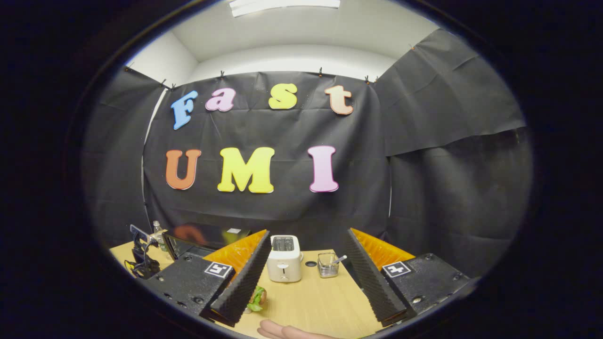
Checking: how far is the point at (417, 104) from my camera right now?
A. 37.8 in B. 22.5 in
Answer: B
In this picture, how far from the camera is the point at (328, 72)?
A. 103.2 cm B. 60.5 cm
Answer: A
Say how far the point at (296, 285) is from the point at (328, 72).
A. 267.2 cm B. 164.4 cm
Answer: B
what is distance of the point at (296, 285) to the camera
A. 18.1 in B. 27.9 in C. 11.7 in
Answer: A
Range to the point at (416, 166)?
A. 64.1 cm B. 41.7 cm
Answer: A
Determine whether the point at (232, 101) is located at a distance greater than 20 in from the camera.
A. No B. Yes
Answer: B
